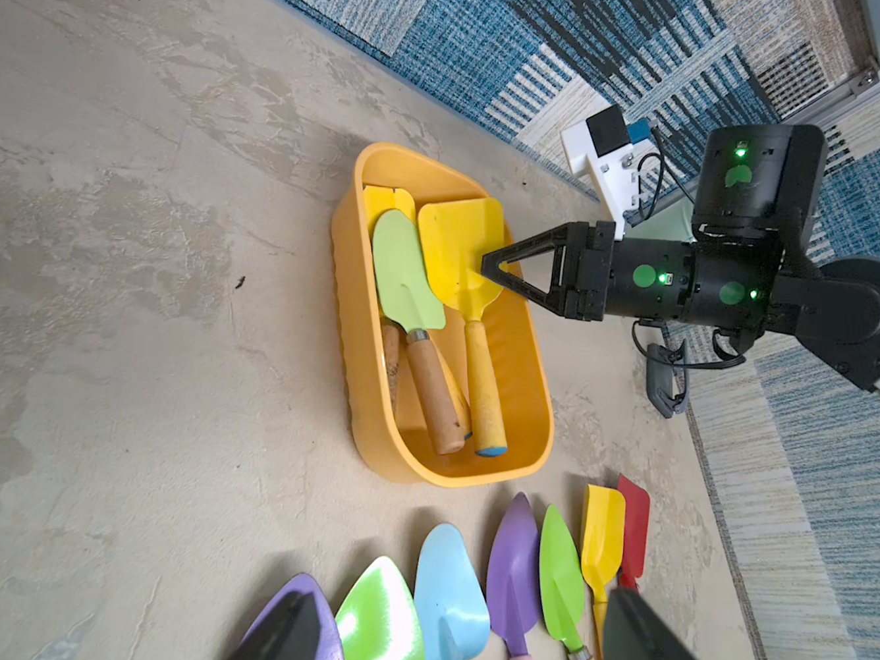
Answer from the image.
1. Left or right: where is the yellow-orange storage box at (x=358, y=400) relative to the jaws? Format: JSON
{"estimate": "left"}
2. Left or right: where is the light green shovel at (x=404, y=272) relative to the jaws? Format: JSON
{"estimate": "left"}
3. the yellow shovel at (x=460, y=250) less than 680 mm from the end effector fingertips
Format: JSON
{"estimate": true}
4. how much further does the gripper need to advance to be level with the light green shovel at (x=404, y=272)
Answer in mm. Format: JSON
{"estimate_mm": 271}
